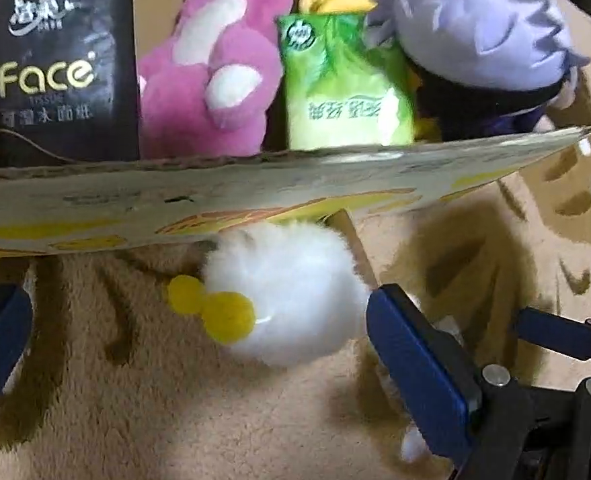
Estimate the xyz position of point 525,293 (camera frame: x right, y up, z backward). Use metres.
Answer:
(0.153, -0.041, -0.243)

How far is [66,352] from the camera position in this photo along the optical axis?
14.6 centimetres

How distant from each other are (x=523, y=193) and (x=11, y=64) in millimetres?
296

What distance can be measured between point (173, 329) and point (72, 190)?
111 mm

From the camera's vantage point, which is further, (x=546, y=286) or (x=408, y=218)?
(x=546, y=286)

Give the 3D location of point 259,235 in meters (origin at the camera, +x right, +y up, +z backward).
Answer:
(-0.012, 0.002, -0.136)

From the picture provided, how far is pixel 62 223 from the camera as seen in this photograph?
9.0 cm

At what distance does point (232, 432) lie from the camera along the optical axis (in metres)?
0.164

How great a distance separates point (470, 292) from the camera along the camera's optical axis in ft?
0.739

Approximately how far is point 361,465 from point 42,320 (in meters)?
0.161

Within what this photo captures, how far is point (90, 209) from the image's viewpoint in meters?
0.081

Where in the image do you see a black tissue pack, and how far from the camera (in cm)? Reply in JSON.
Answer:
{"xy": [58, 75], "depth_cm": 8.5}

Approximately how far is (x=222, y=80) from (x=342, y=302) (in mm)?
81

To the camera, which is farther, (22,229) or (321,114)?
(321,114)

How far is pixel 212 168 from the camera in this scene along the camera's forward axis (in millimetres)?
66

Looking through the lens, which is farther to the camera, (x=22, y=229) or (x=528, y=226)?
(x=528, y=226)

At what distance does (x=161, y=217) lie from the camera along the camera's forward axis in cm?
10.4

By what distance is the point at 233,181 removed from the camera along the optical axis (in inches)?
3.04
